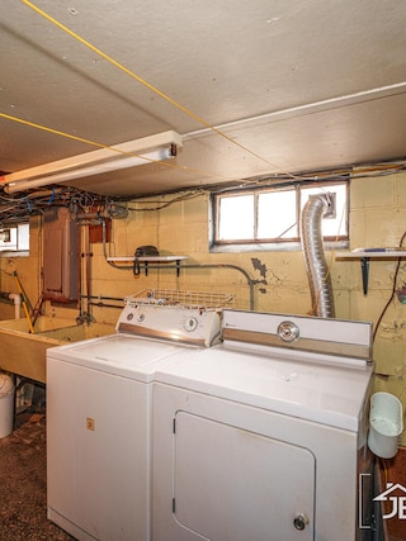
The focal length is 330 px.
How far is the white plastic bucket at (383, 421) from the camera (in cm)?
136.2
